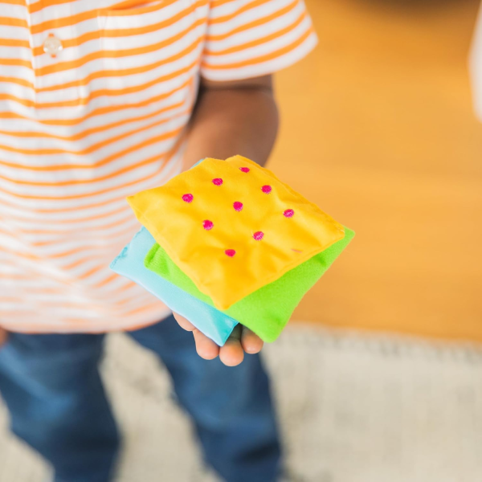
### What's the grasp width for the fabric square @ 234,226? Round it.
approx. 10 centimetres

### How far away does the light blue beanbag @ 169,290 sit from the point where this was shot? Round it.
approx. 55 centimetres

